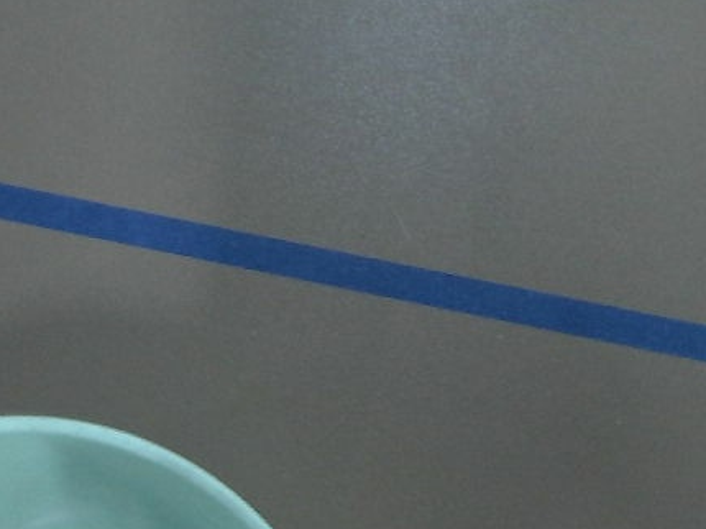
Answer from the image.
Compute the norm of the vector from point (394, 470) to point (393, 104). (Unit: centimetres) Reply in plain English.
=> A straight line from point (394, 470) to point (393, 104) would be 10.2 cm long.
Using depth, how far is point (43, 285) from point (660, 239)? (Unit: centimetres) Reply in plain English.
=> Point (43, 285) and point (660, 239) are 17.2 cm apart.
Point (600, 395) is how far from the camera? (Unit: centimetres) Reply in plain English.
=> Looking through the camera, point (600, 395) is about 20.9 cm away.
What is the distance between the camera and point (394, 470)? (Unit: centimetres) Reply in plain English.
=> The z-distance from the camera to point (394, 470) is 20.2 cm.
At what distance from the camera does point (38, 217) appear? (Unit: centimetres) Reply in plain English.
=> The range from the camera to point (38, 217) is 20.7 cm.
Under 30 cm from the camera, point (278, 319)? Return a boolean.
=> true
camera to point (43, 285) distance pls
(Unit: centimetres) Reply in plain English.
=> The z-distance from the camera to point (43, 285) is 20.4 cm.
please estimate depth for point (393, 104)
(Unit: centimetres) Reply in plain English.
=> As far as I can tell, point (393, 104) is 21.8 cm from the camera.
